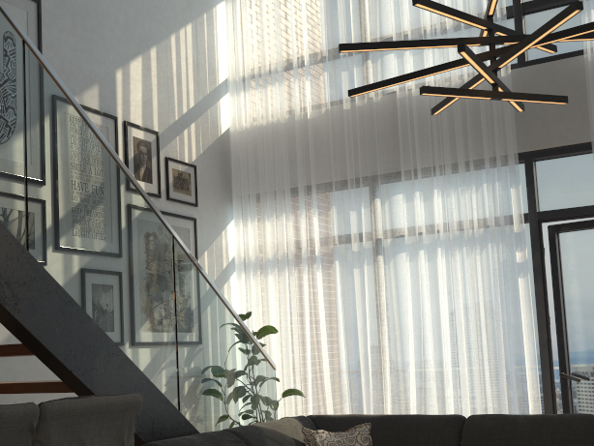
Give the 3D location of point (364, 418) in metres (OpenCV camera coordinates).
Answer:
(0.38, 1.10, 4.84)

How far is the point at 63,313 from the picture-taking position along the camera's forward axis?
349 centimetres

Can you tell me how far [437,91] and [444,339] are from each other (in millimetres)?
3639

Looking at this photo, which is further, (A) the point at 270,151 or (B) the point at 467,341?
(A) the point at 270,151

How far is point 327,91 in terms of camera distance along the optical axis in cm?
696

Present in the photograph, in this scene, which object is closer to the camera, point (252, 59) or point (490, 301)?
point (490, 301)

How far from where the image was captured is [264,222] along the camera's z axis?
22.9 feet

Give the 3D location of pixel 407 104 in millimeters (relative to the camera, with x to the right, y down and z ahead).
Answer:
(822, -887, 6581)

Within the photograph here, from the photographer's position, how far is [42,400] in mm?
4964

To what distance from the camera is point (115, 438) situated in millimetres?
3527

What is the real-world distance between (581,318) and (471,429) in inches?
84.3

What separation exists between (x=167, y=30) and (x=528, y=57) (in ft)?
8.88

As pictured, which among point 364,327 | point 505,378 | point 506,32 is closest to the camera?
point 506,32

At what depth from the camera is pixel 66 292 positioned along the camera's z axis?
352 cm

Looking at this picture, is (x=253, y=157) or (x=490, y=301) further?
(x=253, y=157)

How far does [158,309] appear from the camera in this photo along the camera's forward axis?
417 centimetres

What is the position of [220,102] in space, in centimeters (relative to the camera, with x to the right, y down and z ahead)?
(-65, -102, 729)

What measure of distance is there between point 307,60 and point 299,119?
0.47 meters

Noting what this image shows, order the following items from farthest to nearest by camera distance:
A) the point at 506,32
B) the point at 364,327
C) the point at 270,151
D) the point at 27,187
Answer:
the point at 270,151 → the point at 364,327 → the point at 27,187 → the point at 506,32

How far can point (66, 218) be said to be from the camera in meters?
3.64

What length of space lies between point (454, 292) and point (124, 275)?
2.99m

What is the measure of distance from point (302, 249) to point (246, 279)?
0.61 meters

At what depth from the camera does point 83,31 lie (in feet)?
18.8
